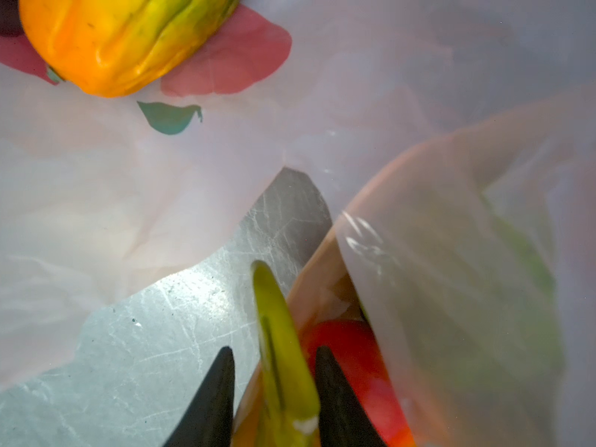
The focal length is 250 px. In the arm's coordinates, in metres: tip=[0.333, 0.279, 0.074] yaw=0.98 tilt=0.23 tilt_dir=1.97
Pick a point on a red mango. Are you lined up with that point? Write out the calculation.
Red mango: at (355, 355)
Spot straight below the gripper: (263, 278)
Offset right in the picture ≈ 0.038 m
Offset up in the picture ≈ -0.013 m
Picture right, in the arm's axes = (cos(yaw), sin(yaw)) = (cos(0.98), sin(0.98)) = (0.557, 0.830)
Picture up, in the arm's axes = (-sin(yaw), cos(yaw)) = (-0.830, 0.557)
Move = offset right * picture right + offset up * picture up = 0.038 * (0.557, 0.830) + (-0.013) * (-0.830, 0.557) = (0.032, 0.024) m
Goal = tip + move = (0.333, 0.279) + (0.032, 0.024) = (0.365, 0.303) m
Length of the move = sqrt(0.032^2 + 0.024^2) = 0.040 m
Lined up (within 0.02 m)? 0.040 >= 0.02, so no
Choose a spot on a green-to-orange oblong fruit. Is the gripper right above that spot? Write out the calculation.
Green-to-orange oblong fruit: at (116, 38)
Spot straight below the gripper: (263, 278)
Offset right in the picture ≈ -0.046 m
Offset up in the picture ≈ 0.101 m
Picture right, in the arm's axes = (cos(yaw), sin(yaw)) = (cos(0.98), sin(0.98)) = (0.557, 0.830)
Picture up, in the arm's axes = (-sin(yaw), cos(yaw)) = (-0.830, 0.557)
Move = offset right * picture right + offset up * picture up = -0.046 * (0.557, 0.830) + 0.101 * (-0.830, 0.557) = (-0.109, 0.018) m
Goal = tip + move = (0.333, 0.279) + (-0.109, 0.018) = (0.224, 0.297) m
Length of the move = sqrt((-0.109)^2 + 0.018^2) = 0.110 m
Lined up (within 0.02 m)? 0.110 >= 0.02, so no
